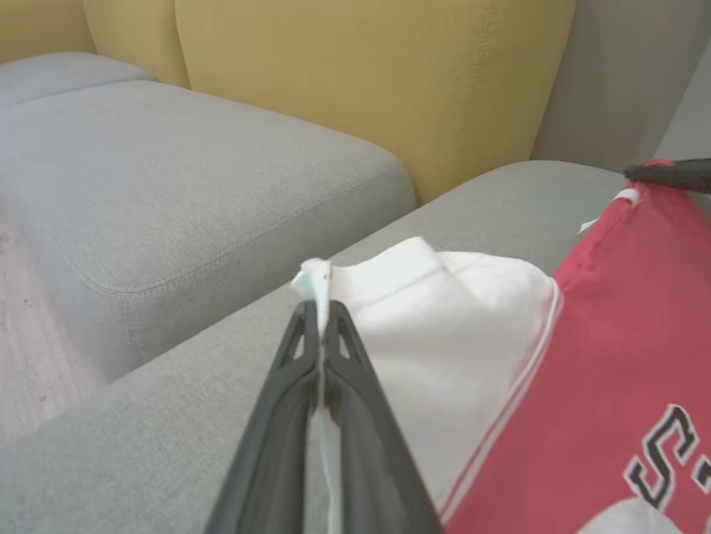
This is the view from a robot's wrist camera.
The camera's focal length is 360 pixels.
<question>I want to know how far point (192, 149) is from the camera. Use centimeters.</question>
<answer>Around 58.3cm.</answer>
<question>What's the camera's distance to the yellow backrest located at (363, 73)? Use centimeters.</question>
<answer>Looks like 70.9cm.</answer>
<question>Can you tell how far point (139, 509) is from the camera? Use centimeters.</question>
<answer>I'd estimate 16.9cm.</answer>
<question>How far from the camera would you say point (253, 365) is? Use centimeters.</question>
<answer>Around 24.9cm.</answer>
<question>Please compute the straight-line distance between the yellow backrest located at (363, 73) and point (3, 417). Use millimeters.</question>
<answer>approx 935mm</answer>
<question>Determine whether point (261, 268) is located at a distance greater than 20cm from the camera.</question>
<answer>Yes.</answer>
